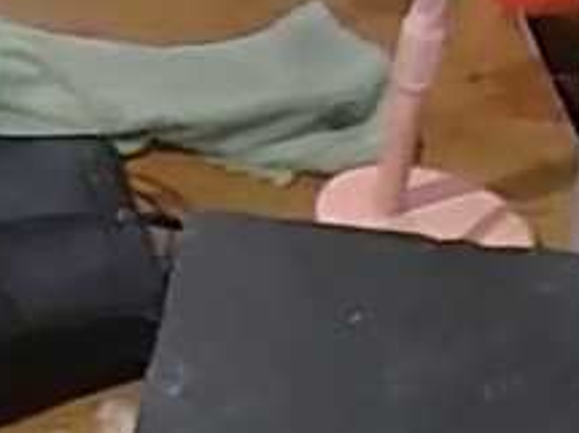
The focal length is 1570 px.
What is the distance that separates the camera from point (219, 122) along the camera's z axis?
0.944m

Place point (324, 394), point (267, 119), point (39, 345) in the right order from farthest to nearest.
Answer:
point (267, 119) → point (39, 345) → point (324, 394)

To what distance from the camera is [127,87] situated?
963mm

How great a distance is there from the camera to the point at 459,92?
104.9 centimetres

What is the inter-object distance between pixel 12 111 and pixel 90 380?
233 mm

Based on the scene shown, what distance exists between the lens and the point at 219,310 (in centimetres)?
52.8

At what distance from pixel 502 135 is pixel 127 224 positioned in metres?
0.279

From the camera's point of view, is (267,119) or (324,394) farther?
(267,119)

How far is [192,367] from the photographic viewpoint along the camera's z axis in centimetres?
50.5

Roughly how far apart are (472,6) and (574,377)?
0.578 m

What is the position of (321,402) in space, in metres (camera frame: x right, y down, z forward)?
(0.010, 0.058, 0.495)

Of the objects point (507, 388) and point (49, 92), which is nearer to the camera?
point (507, 388)

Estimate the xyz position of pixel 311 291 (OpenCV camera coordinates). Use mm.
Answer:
(7, 25, 531)

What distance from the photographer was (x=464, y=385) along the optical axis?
1.638ft

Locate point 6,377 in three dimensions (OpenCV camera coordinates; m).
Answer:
(-0.139, 0.080, 0.773)

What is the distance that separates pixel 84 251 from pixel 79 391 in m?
0.072

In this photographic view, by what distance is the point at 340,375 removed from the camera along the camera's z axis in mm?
503

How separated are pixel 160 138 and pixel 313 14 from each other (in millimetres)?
164

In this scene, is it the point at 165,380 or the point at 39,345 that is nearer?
the point at 165,380

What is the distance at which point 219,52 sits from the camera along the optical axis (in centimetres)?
101.0

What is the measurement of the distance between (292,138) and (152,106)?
3.45 inches

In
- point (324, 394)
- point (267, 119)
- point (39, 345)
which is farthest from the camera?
point (267, 119)

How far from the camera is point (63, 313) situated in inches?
30.94
